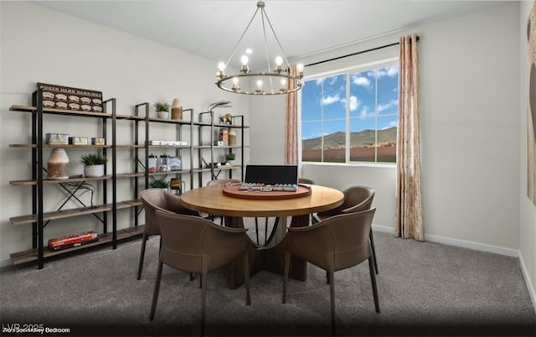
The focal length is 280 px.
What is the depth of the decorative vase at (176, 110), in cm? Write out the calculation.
Edges: (176, 98), (176, 120)
True size ≈ 31.8 cm
Apparent size = 120 − 98 = 22 px
Distance from the camera = focal length × true size ÷ apparent size = 280 × 31.8 ÷ 22 = 404.7 cm
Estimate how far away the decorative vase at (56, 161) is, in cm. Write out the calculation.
Edges: (57, 147), (57, 179)
True size ≈ 32.9 cm
Apparent size = 179 − 147 = 32 px
Distance from the camera = focal length × true size ÷ apparent size = 280 × 32.9 ÷ 32 = 287.9 cm
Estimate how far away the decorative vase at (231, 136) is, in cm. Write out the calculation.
Edges: (232, 128), (232, 145)
True size ≈ 31.4 cm
Apparent size = 145 − 128 = 17 px
Distance from the camera = focal length × true size ÷ apparent size = 280 × 31.4 ÷ 17 = 517.2 cm
